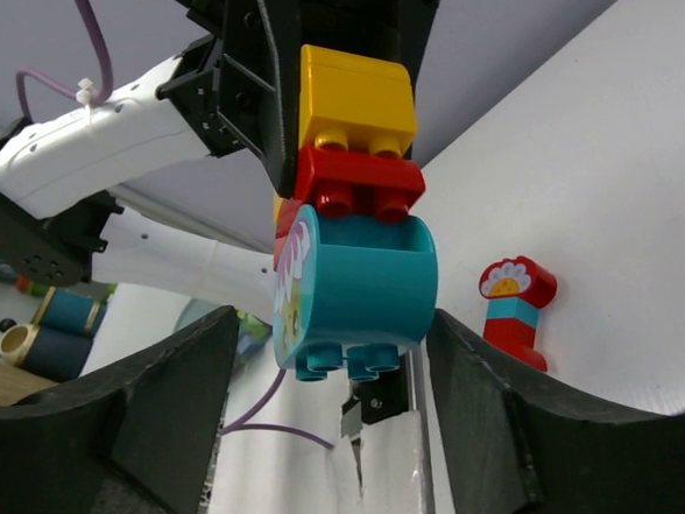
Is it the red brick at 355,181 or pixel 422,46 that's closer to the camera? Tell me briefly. That's the red brick at 355,181.
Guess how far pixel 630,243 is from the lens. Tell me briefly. I'd estimate 363 millimeters.
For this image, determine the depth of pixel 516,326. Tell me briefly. Looks like 390 millimeters.
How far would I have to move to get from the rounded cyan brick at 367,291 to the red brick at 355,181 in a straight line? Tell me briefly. About 30 millimeters apart.
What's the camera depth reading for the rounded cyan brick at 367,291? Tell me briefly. That's 110 millimeters.
